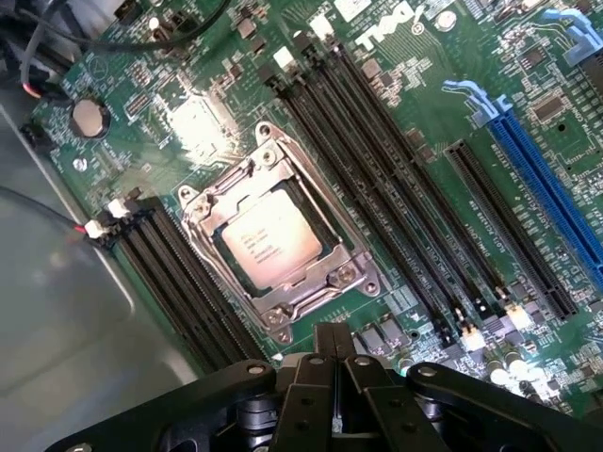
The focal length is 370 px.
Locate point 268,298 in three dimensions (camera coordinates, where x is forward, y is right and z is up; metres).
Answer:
(0.193, -0.017, -0.036)

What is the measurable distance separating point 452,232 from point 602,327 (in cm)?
7.9

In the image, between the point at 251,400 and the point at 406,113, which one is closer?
the point at 251,400

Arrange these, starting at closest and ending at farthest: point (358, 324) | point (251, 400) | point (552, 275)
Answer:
1. point (251, 400)
2. point (552, 275)
3. point (358, 324)

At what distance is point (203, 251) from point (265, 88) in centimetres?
9.2

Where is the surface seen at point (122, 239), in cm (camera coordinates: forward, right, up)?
(21.1, -10.2, -0.5)

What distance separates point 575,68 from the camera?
5.90 inches

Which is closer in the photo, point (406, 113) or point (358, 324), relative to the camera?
point (406, 113)

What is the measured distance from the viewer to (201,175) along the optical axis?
198mm

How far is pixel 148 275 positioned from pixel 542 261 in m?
0.198

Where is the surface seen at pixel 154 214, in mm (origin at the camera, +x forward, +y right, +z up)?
(204, -81, 9)

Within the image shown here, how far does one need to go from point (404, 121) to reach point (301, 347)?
127 mm

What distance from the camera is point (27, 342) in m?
0.156

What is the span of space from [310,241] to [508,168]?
9.5 cm

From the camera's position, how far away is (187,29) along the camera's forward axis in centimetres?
18.1

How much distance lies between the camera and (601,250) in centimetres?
14.9

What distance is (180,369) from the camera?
21.9 centimetres

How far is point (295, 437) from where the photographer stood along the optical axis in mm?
71

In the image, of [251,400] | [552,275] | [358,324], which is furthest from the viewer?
[358,324]

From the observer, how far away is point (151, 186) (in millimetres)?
207

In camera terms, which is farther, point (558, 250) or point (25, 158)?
point (25, 158)

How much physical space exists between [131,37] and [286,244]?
0.137 metres

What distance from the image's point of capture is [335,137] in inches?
6.80
